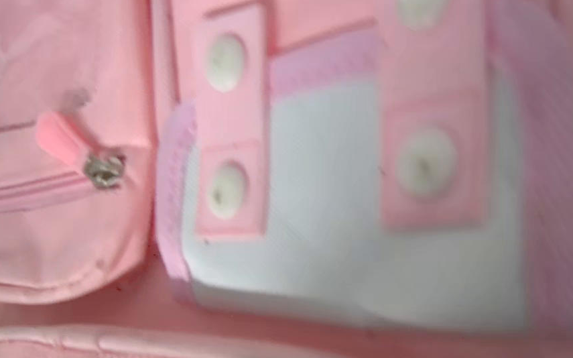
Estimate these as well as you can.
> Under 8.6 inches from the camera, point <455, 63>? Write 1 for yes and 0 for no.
1
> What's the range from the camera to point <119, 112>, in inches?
6.1 inches or so.
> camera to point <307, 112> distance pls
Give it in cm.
Roughly 11.5 centimetres from the viewpoint.
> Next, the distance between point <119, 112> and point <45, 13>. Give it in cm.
They're about 5.5 centimetres apart.
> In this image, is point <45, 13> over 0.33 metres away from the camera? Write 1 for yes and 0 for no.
0
